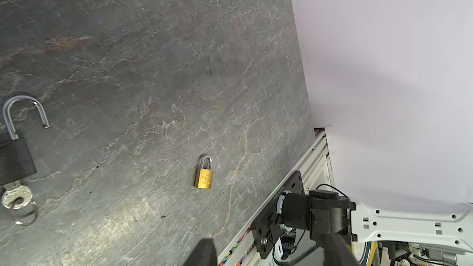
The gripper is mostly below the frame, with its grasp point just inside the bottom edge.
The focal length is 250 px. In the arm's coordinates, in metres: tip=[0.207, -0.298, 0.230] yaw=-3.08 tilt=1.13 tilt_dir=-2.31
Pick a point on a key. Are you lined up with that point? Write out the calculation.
Key: pixel (17, 193)
Spot straight below the gripper: (46, 209)
Error right in the picture ≈ -0.021 m
Error up in the picture ≈ 0.014 m
Picture right, in the arm's axes = (cos(yaw), sin(yaw)) = (cos(-3.08), sin(-3.08)) = (-0.998, -0.062)
Picture up, in the arm's axes = (-sin(yaw), cos(yaw)) = (0.062, -0.998)
Move = error right * picture right + error up * picture up = -0.021 * (-0.998, -0.062) + 0.014 * (0.062, -0.998) = (0.022, -0.013) m
Target = tip + move = (0.207, -0.298) + (0.022, -0.013) = (0.229, -0.311) m
Distance to move = sqrt(0.022^2 + (-0.013)^2) = 0.026 m
Lined up (within 0.02 m)? 0.026 >= 0.02, so no
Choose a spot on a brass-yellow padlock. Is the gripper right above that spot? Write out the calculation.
Brass-yellow padlock: pixel (204, 184)
Spot straight below the gripper: (46, 209)
Error right in the picture ≈ 0.164 m
Error up in the picture ≈ 0.012 m
Picture right, in the arm's axes = (cos(yaw), sin(yaw)) = (cos(-3.08), sin(-3.08)) = (-0.998, -0.062)
Picture up, in the arm's axes = (-sin(yaw), cos(yaw)) = (0.062, -0.998)
Move = error right * picture right + error up * picture up = 0.164 * (-0.998, -0.062) + 0.012 * (0.062, -0.998) = (-0.163, -0.022) m
Target = tip + move = (0.207, -0.298) + (-0.163, -0.022) = (0.044, -0.320) m
Distance to move = sqrt((-0.163)^2 + (-0.022)^2) = 0.164 m
Lined up (within 0.02 m)? 0.164 >= 0.02, so no
